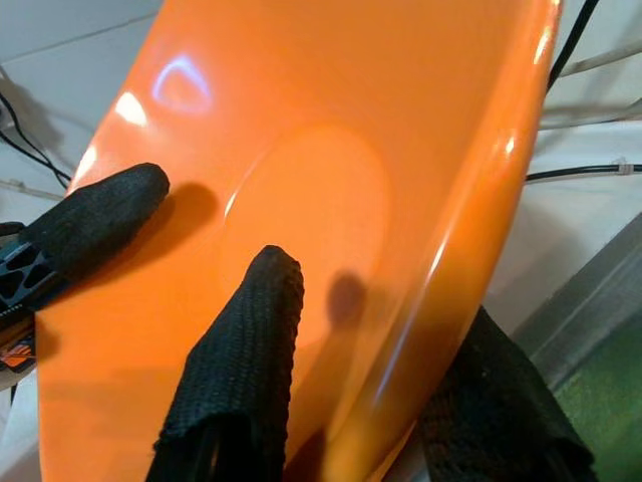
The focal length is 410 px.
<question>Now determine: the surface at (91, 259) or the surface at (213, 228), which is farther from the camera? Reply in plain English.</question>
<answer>The surface at (213, 228) is more distant.</answer>
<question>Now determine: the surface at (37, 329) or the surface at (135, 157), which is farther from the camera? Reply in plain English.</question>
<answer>The surface at (135, 157) is more distant.</answer>
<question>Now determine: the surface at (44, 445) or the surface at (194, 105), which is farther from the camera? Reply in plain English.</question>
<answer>The surface at (194, 105) is more distant.</answer>
